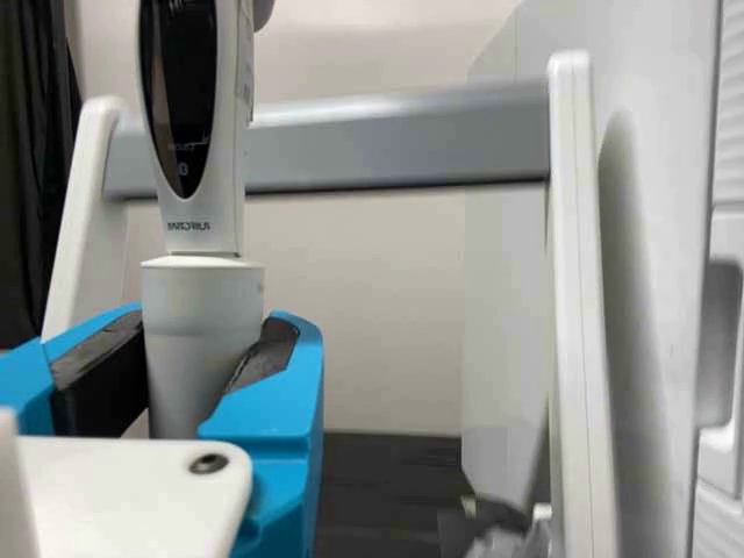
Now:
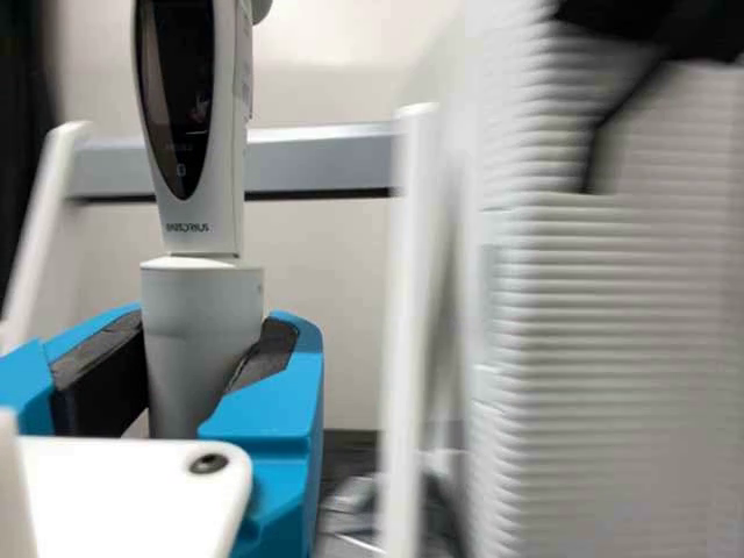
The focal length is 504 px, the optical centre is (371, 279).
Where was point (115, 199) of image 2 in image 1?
hidden
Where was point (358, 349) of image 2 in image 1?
[414, 344]
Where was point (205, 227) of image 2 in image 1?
moved
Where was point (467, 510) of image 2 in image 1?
out of view
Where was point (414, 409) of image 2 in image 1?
[605, 492]
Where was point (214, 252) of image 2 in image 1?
moved
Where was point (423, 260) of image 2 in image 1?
[602, 277]
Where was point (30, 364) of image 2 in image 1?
on the gripper
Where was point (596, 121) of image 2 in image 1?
out of view
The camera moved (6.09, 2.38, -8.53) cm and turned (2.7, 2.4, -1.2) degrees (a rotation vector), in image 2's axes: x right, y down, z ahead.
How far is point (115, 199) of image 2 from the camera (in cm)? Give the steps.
In image 1: hidden, so can't triangulate
Depth ≈ 38.0 cm
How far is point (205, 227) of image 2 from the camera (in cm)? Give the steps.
In image 1: it moved, so can't triangulate
Depth ≈ 11.3 cm
